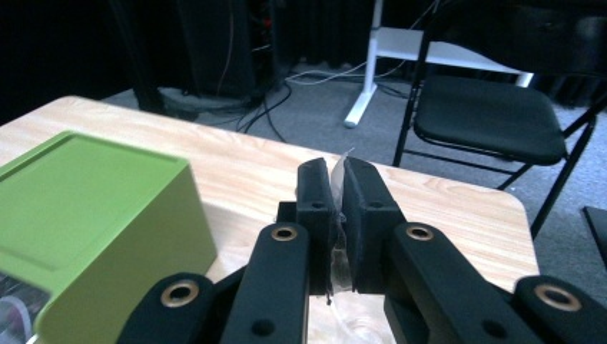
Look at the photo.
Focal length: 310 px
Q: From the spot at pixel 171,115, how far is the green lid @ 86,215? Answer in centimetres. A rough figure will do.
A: 152 cm
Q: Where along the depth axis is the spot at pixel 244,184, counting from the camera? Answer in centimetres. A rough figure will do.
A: 41 cm
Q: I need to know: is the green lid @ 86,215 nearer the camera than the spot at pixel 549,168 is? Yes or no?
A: yes
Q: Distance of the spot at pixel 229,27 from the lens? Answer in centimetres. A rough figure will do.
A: 138 cm
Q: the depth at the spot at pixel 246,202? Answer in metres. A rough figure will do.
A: 0.39 m
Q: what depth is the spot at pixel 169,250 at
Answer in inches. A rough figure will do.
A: 10 in
